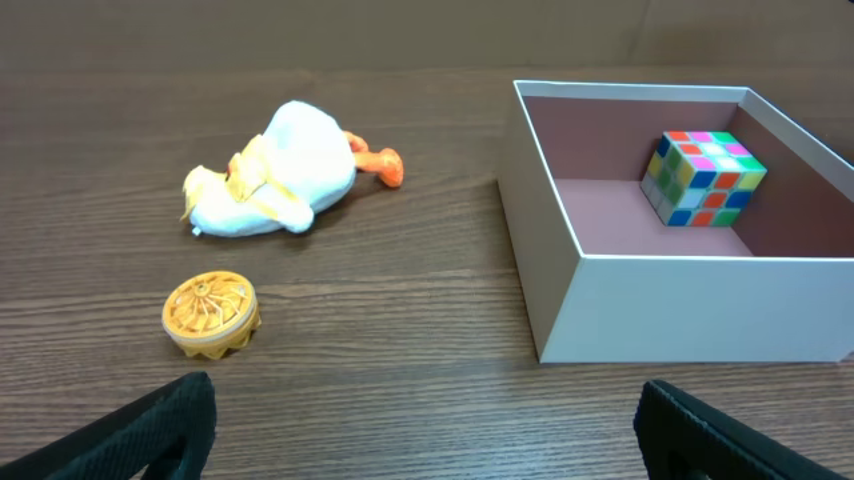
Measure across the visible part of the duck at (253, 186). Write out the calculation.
Actual size ~ 15.1 cm
Edges: (183, 220), (359, 137)
Apparent size = sqrt((359 - 183)**2 + (220 - 137)**2) = 195 px
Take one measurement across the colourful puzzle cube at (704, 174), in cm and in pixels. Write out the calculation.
Actual size ~ 7.6 cm
Edges: (703, 226), (705, 132)
Apparent size = sqrt((705 - 703)**2 + (226 - 132)**2) = 94 px
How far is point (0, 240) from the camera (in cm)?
31.7
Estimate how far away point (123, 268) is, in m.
0.302
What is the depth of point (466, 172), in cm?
40.2
